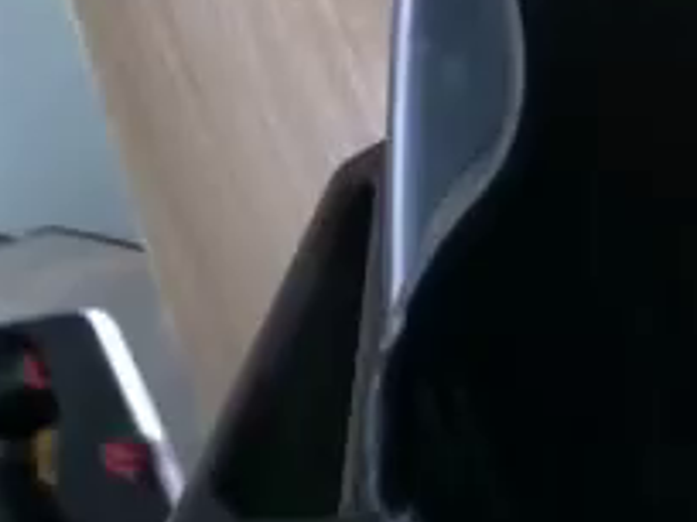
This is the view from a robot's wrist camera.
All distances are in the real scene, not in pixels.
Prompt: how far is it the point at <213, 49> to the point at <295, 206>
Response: 7.3 centimetres

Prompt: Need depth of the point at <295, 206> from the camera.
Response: Roughly 40.9 centimetres.

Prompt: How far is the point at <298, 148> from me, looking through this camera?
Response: About 41.7 centimetres.

